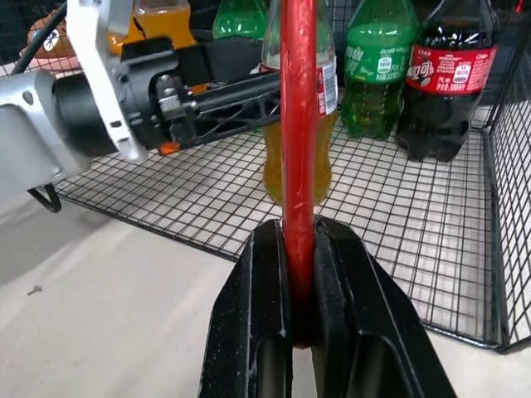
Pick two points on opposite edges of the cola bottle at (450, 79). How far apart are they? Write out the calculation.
Physical span ≈ 6.2 cm
Edges: (409, 65), (481, 90)
Apparent span = √((481 - 409)² + (90 - 65)²) = 76 px
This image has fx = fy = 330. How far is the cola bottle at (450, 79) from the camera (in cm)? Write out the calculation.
Distance = focal length × physical span / apparent span = 330 × 6.2 / 76 = 26.9 cm
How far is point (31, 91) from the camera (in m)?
0.17
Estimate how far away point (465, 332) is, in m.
0.18
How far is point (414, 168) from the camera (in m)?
0.32
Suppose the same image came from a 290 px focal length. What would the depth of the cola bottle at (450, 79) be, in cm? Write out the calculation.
Distance = focal length × physical span / apparent span = 290 × 6.2 / 76 = 23.7 cm
